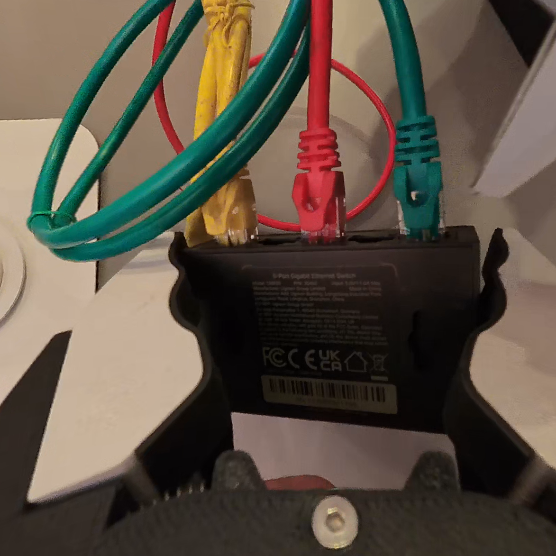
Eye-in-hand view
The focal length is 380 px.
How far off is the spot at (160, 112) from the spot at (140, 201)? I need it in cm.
Roughly 18.3 centimetres.

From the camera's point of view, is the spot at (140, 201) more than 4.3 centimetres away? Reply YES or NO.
YES

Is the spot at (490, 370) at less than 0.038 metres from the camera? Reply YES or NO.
NO

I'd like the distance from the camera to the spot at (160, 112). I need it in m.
Estimated at 0.256 metres.

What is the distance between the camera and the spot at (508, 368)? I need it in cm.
About 6.9 centimetres.

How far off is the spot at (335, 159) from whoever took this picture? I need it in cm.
10.0 centimetres or so.

